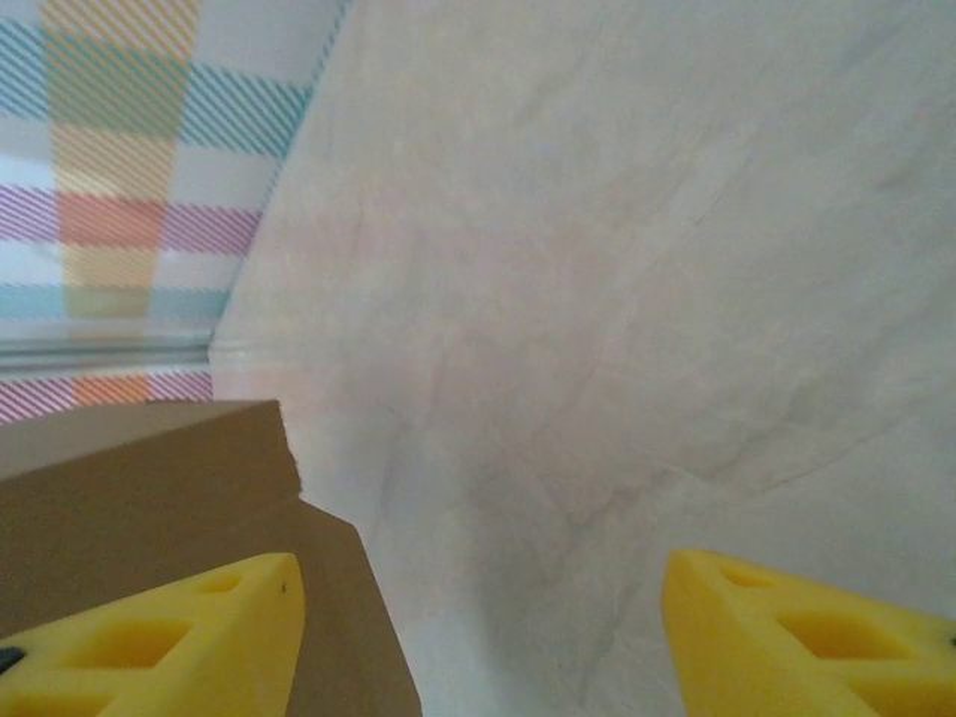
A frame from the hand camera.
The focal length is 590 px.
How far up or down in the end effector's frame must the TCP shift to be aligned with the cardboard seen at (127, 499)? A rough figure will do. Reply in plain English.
The up/down offset of the cardboard seen at (127, 499) from the tool axis, in gripper coordinates, is 4 cm down.

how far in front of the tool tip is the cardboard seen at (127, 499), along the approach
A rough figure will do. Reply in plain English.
Along where the gripper points, the separation between its tips and the cardboard seen at (127, 499) is 7 cm.

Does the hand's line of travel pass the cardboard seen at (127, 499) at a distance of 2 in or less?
nope

